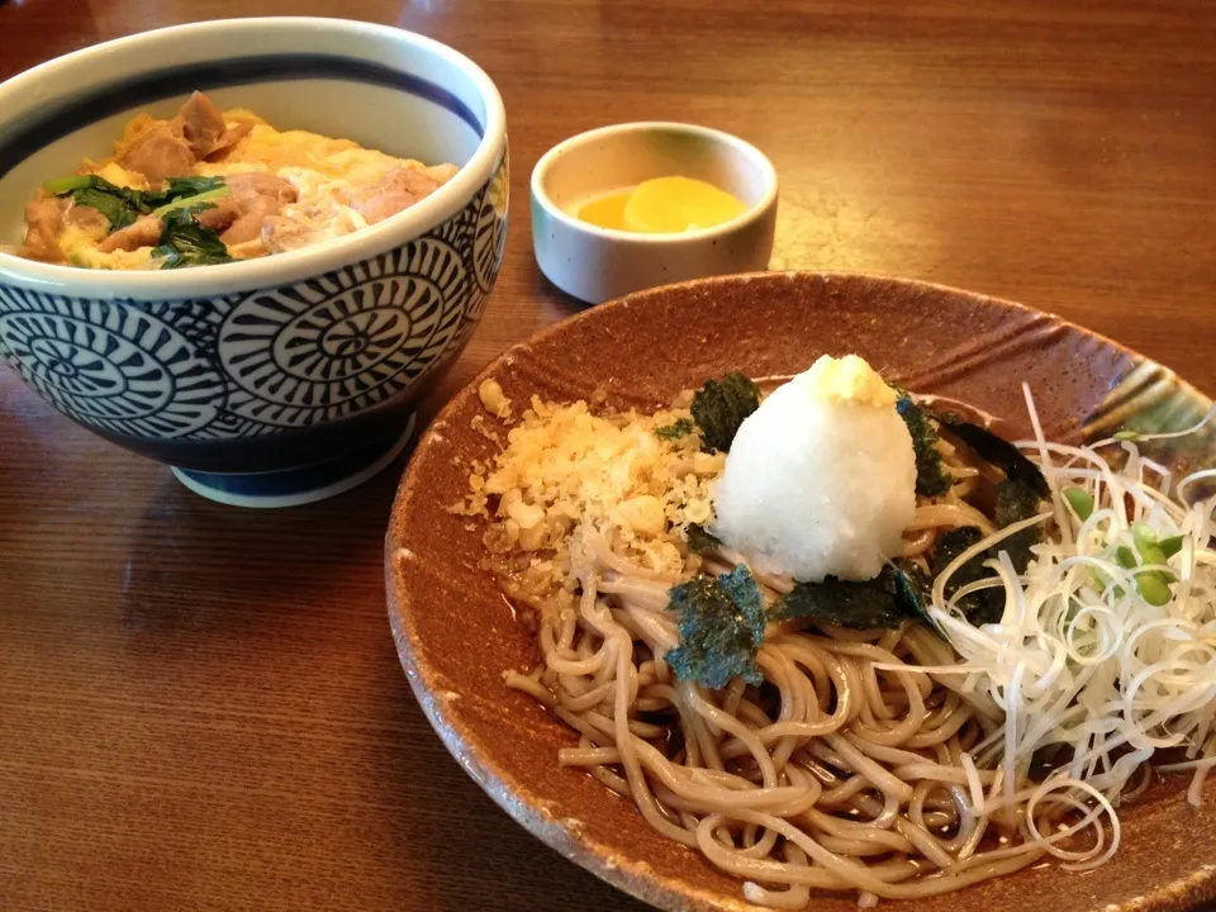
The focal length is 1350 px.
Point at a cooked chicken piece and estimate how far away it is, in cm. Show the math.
Pixel: (389, 194)
Edges: (348, 205), (436, 180)
Apparent size = √((436 - 348)² + (205 - 180)²) = 91 px
True size ≈ 2.6 cm
Depth = focal length · true size / apparent size = 1350 · 2.6 / 91 = 38.6 cm
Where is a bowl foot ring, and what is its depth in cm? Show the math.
Pixel: (297, 479)
Edges: (190, 489), (408, 443)
Apparent size = √((408 - 190)² + (489 - 443)²) = 223 px
True size ≈ 6.7 cm
Depth = focal length · true size / apparent size = 1350 · 6.7 / 223 = 40.6 cm
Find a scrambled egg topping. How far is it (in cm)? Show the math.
Pixel: (243, 151)
Edges: (27, 208), (452, 166)
Apparent size = √((452 - 27)² + (208 - 166)²) = 427 px
True size ≈ 12.8 cm
Depth = focal length · true size / apparent size = 1350 · 12.8 / 427 = 40.5 cm
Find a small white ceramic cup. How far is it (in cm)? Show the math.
Pixel: (633, 251)
Edges: (532, 223), (775, 193)
Apparent size = √((775 - 532)² + (223 - 193)²) = 245 px
True size ≈ 8.8 cm
Depth = focal length · true size / apparent size = 1350 · 8.8 / 245 = 48.5 cm
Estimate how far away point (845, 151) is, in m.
0.578
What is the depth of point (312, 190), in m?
0.401
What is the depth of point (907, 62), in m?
0.659
